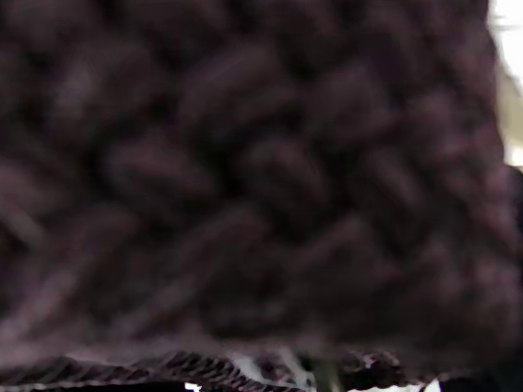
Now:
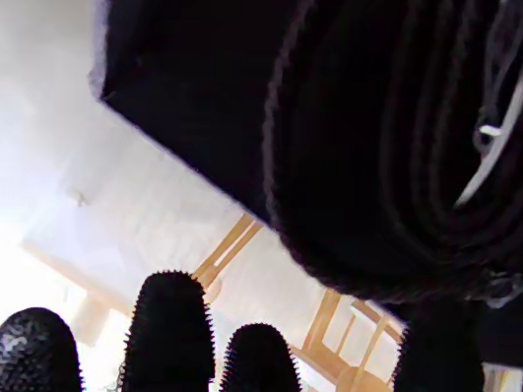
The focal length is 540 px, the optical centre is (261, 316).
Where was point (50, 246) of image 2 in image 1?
out of view
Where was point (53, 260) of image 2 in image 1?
out of view
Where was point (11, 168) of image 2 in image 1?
out of view
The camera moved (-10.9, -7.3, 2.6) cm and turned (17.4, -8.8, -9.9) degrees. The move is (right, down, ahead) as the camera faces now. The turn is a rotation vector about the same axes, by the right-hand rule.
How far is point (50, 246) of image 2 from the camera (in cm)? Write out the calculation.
Match in image 1: out of view, so can't triangulate
Estimated depth ≈ 42.9 cm
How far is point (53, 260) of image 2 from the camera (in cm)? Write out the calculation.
Match in image 1: out of view, so can't triangulate
Estimated depth ≈ 43.2 cm
